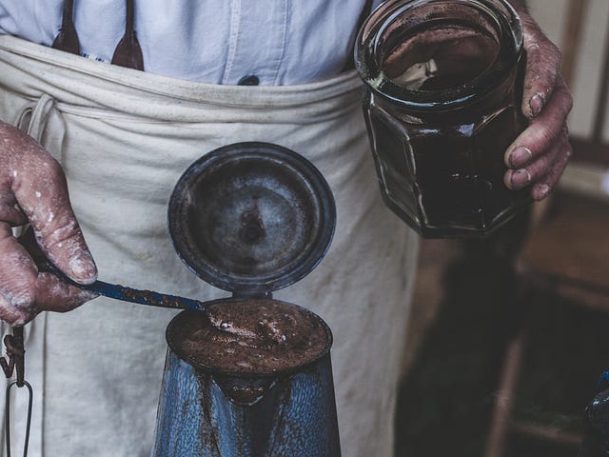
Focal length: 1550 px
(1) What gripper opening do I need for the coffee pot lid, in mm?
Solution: 98
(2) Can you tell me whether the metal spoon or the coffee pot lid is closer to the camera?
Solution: metal spoon
